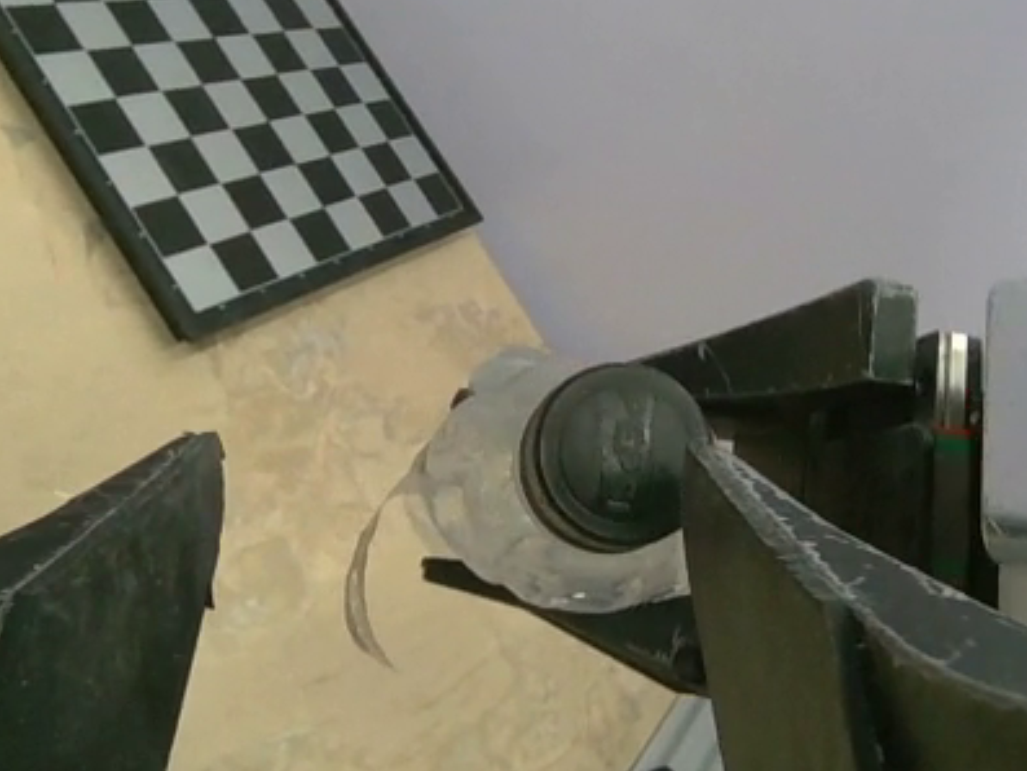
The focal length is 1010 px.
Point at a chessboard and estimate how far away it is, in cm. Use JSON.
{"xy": [249, 156], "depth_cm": 66.4}
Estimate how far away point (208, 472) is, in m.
0.14
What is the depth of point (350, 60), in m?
0.80
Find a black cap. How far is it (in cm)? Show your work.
Location: (601, 459)
Endpoints: (580, 547), (636, 366)
Size in pixels = √((636 − 580)² + (547 − 366)²) = 189 px
Physical size ≈ 3.0 cm
Distance = focal length × physical size / size in pixels = 1010 × 3.0 / 189 = 16.0 cm
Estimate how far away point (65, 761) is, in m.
0.09
